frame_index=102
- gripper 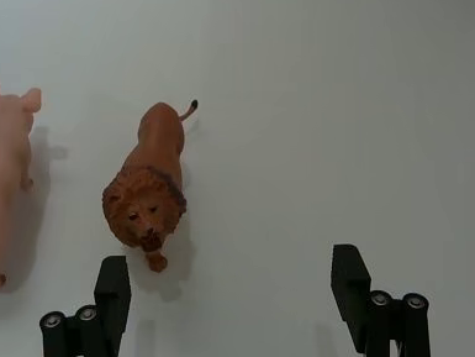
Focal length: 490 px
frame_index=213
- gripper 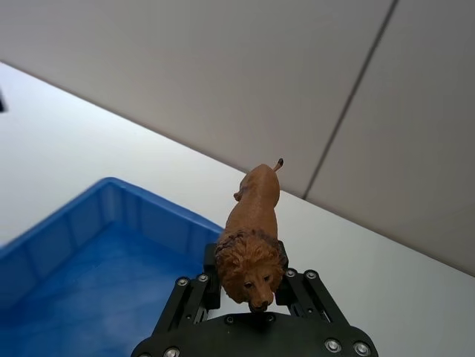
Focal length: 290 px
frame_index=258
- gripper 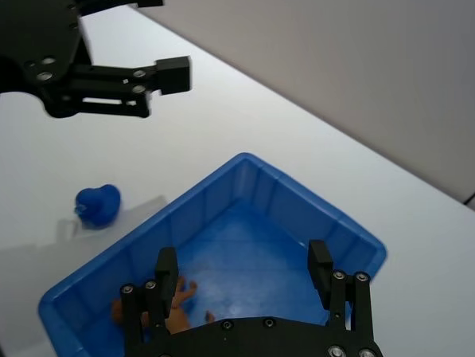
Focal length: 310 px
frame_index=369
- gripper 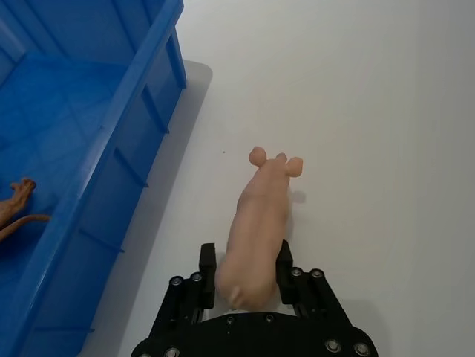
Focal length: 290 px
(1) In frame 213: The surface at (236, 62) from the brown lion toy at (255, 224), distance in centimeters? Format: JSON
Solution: {"estimate_cm": 38.1}
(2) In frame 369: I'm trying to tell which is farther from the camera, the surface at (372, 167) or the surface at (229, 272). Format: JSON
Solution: {"estimate": "surface at (372, 167)"}
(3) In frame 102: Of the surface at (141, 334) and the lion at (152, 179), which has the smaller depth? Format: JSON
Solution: {"estimate": "lion at (152, 179)"}
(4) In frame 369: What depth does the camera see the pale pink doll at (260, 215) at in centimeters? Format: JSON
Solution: {"estimate_cm": 15.2}
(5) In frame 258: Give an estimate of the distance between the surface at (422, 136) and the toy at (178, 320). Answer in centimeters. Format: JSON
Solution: {"estimate_cm": 40.0}
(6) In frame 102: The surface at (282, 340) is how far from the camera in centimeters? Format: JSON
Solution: {"estimate_cm": 23.4}
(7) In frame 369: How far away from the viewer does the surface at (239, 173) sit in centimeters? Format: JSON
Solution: {"estimate_cm": 21.3}
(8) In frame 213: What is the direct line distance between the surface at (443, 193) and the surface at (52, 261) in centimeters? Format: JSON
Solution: {"estimate_cm": 52.1}
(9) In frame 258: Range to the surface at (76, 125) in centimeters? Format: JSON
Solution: {"estimate_cm": 45.4}
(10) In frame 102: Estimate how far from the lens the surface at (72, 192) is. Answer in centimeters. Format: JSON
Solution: {"estimate_cm": 25.2}
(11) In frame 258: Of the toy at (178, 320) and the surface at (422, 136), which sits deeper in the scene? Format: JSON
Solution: {"estimate": "surface at (422, 136)"}
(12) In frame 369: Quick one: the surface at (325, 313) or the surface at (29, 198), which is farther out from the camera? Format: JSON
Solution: {"estimate": "surface at (29, 198)"}
